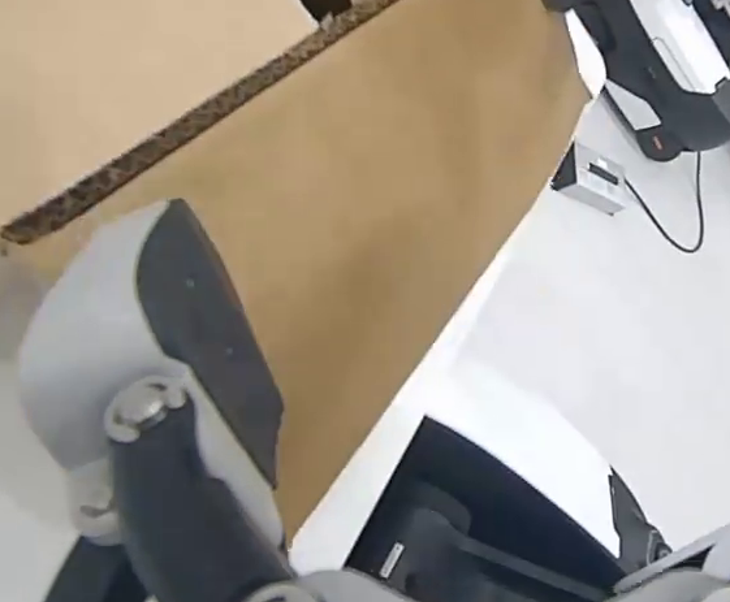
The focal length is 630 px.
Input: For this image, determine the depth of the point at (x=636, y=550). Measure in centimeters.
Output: The z-distance from the camera to the point at (x=636, y=550) is 96.3cm.
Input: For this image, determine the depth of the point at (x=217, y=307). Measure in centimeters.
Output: The z-distance from the camera to the point at (x=217, y=307) is 11.3cm.
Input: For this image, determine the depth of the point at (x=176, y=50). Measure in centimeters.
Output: The z-distance from the camera to the point at (x=176, y=50) is 16.9cm.
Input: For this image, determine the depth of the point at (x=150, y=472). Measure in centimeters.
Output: The z-distance from the camera to the point at (x=150, y=472) is 8.4cm.
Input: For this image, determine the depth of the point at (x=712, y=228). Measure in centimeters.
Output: The z-distance from the camera to the point at (x=712, y=228) is 215.0cm.
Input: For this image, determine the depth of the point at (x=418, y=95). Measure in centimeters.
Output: The z-distance from the camera to the point at (x=418, y=95) is 22.1cm.
